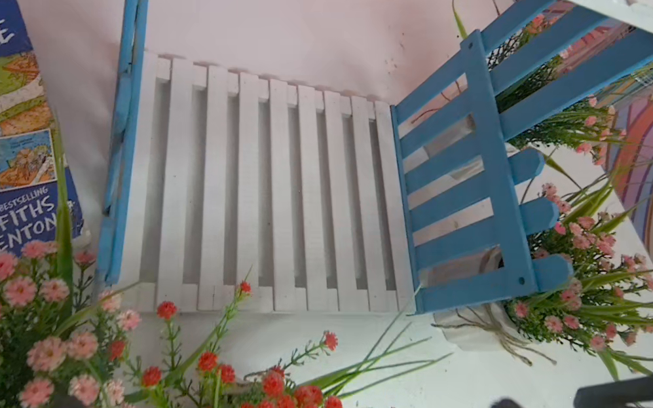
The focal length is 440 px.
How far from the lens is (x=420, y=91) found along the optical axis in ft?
1.509

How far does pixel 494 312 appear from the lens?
0.396m

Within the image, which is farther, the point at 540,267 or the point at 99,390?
the point at 540,267

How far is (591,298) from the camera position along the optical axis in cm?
35.4

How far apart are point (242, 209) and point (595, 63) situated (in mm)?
278

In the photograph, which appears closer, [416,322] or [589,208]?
[589,208]

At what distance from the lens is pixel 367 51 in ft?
1.745

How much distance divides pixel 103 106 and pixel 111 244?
219 mm

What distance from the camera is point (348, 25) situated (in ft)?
1.738

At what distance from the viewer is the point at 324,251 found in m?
0.415

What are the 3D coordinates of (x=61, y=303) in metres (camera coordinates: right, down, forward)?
(-0.114, 0.040, 0.180)

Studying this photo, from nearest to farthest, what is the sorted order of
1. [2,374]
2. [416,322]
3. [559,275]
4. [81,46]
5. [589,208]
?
[2,374] → [559,275] → [81,46] → [589,208] → [416,322]

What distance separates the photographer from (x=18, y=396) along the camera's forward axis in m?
0.164

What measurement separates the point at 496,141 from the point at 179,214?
26.3 cm

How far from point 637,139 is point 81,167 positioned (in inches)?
30.05

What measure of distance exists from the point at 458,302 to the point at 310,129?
20.0 centimetres

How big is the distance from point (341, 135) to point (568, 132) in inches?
8.27

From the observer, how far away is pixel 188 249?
1.167 feet

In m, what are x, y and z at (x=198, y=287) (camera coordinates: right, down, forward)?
(-0.102, 0.061, 0.342)

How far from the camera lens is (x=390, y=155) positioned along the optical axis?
476 millimetres

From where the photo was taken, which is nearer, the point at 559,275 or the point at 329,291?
the point at 559,275

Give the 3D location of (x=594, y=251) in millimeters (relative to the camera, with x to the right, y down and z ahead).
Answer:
(202, 32, 363)

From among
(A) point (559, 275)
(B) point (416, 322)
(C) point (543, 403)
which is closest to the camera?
(A) point (559, 275)
